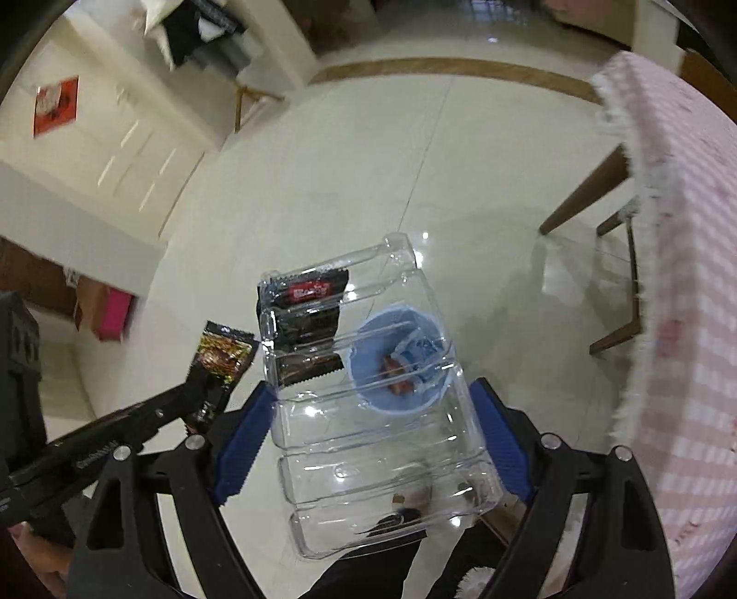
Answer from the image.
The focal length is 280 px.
Question: Nearer to camera: the spot at pixel 242,347, or the spot at pixel 297,257? Reply in plain English.
Answer: Out of the spot at pixel 242,347 and the spot at pixel 297,257, closest to the camera is the spot at pixel 242,347.

Question: Estimate the camera's range to the spot at pixel 257,475. Report lengths in millimeters. Roughly is fine. Reply in plain English.
Answer: The estimated depth of the spot at pixel 257,475 from the camera is 912 mm.

Question: For this image, determine the depth of the spot at pixel 394,95. Report lengths in millimeters. Roughly is fine. Reply in plain English.
Answer: The distance from the camera to the spot at pixel 394,95 comes out to 1214 mm.

